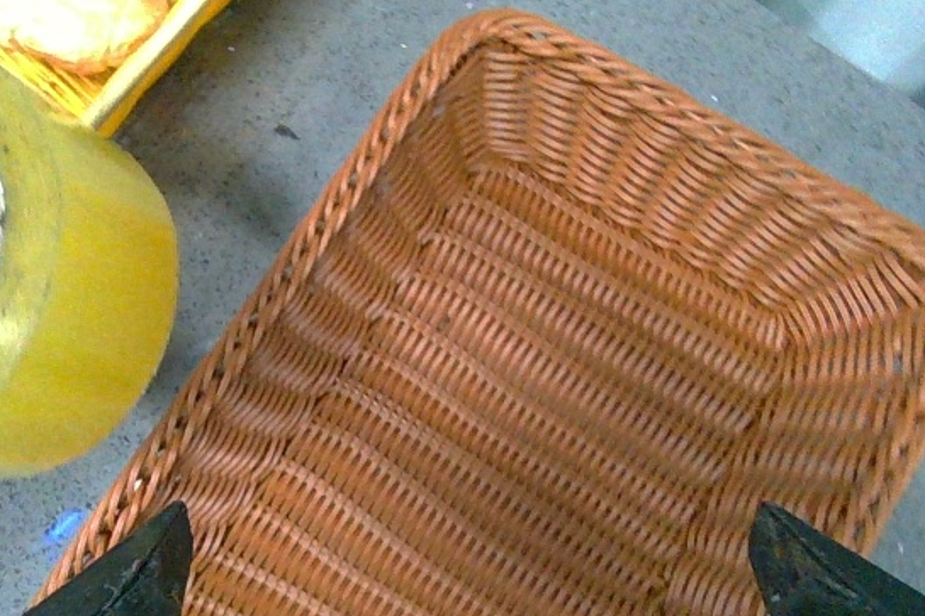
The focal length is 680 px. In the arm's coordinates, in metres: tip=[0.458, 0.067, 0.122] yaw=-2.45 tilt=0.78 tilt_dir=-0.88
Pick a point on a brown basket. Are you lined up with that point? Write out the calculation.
Brown basket: at (574, 323)
Spot straight below the gripper: (417, 538)
Offset right in the picture ≈ 0.068 m
Offset up in the picture ≈ 0.095 m
Picture right, in the arm's axes = (cos(yaw), sin(yaw)) = (cos(-2.45), sin(-2.45)) = (-0.770, -0.638)
Picture up, in the arm's axes = (-sin(yaw), cos(yaw)) = (0.638, -0.770)
Move = offset right * picture right + offset up * picture up = 0.068 * (-0.770, -0.638) + 0.095 * (0.638, -0.770) = (0.008, -0.117) m
Goal = tip + move = (0.458, 0.067) + (0.008, -0.117) = (0.466, -0.050) m
Length of the move = sqrt(0.008^2 + (-0.117)^2) = 0.117 m
Lined up (within 0.02 m)? 0.117 >= 0.02, so no
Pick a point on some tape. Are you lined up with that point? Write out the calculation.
Tape: at (56, 348)
Spot straight below the gripper: (417, 538)
Offset right in the picture ≈ -0.087 m
Offset up in the picture ≈ 0.038 m
Picture right, in the arm's axes = (cos(yaw), sin(yaw)) = (cos(-2.45), sin(-2.45)) = (-0.770, -0.638)
Picture up, in the arm's axes = (-sin(yaw), cos(yaw)) = (0.638, -0.770)
Move = offset right * picture right + offset up * picture up = -0.087 * (-0.770, -0.638) + 0.038 * (0.638, -0.770) = (0.091, 0.026) m
Goal = tip + move = (0.458, 0.067) + (0.091, 0.026) = (0.549, 0.093) m
Length of the move = sqrt(0.091^2 + 0.026^2) = 0.095 m
Lined up (within 0.02 m)? 0.095 >= 0.02, so no
